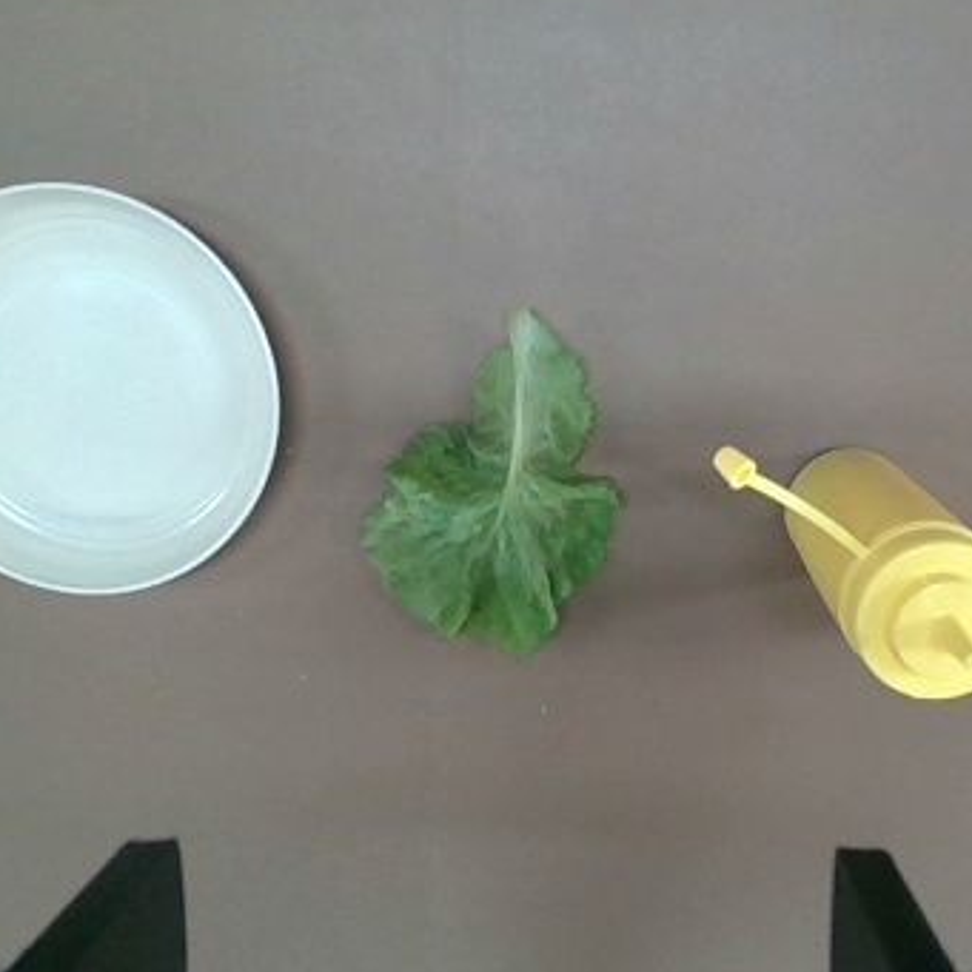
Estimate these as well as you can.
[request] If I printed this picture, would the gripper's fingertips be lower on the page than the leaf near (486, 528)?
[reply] Yes.
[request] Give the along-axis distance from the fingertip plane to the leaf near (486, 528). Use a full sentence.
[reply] Counting only the direction the gripper points, the leaf near (486, 528) is ahead of the jaw tips by 38.2 cm.
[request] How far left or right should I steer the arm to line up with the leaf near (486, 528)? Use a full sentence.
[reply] To be in line with the leaf near (486, 528), the fingertips should slide 3.7 cm left.
